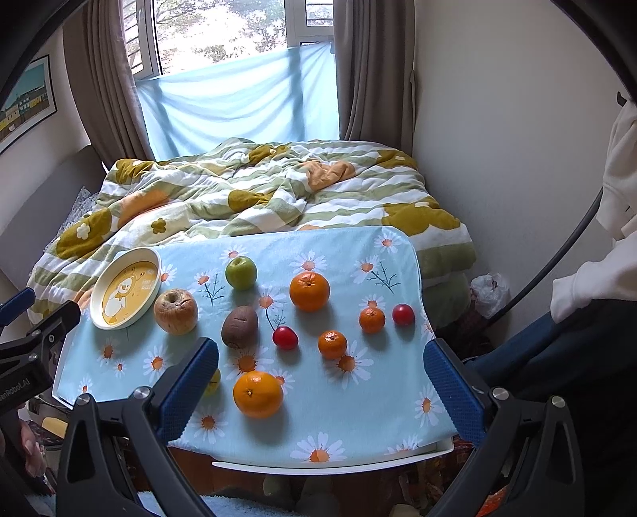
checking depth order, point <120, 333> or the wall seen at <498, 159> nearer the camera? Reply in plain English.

Point <120, 333> is closer.

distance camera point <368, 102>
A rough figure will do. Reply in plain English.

113 cm or so.

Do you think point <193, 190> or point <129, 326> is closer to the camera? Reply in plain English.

I'd say point <129, 326>.

